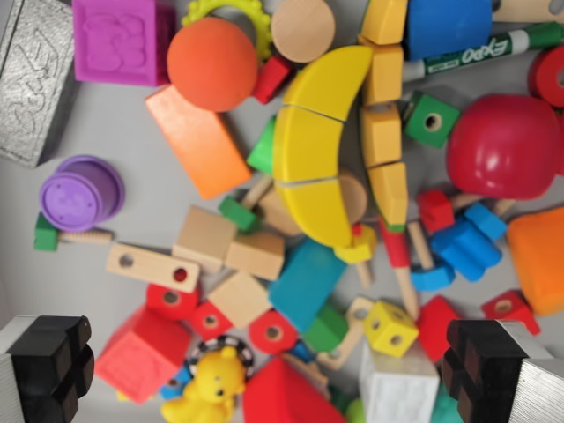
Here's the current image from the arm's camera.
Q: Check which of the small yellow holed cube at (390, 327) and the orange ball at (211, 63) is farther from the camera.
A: small yellow holed cube
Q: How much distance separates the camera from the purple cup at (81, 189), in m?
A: 0.347
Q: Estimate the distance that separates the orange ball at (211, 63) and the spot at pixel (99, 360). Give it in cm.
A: 26.4
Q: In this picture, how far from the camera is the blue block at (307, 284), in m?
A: 0.371
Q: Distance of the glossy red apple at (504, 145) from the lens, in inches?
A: 11.9
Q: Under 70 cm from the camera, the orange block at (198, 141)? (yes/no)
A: yes
